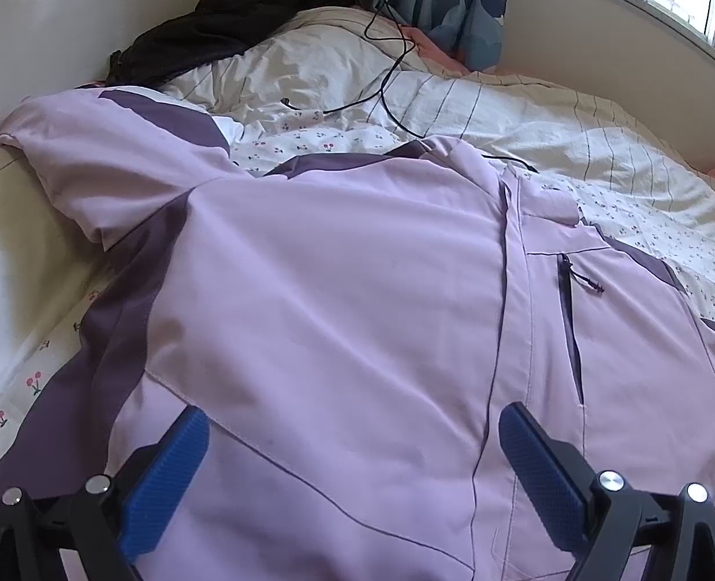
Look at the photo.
Question: distance camera the lilac jacket at pixel (x=341, y=293)
[centimeters]
Answer: 19.7 cm

Question: Q: distance between the black garment at pixel (x=237, y=22) and the lilac jacket at pixel (x=341, y=293)? [centimeters]
Answer: 62.8 cm

Question: Pixel (x=310, y=17) is how far from pixel (x=480, y=451)? [centimeters]
Answer: 81.4 cm

Question: dist pixel (x=397, y=47) to pixel (x=135, y=43)? [centimeters]
Answer: 53.0 cm

Question: depth of the black garment at pixel (x=237, y=22)
[centimeters]
Answer: 49.9 cm

Question: Would you say pixel (x=503, y=69) sits under 60 cm away from the camera?
Answer: no

Question: Compute the depth of pixel (x=135, y=43) in camera coordinates. [centimeters]
Answer: 45.3 cm

Question: which one closer to camera, pixel (x=562, y=491) or pixel (x=301, y=394)?
Answer: pixel (x=562, y=491)

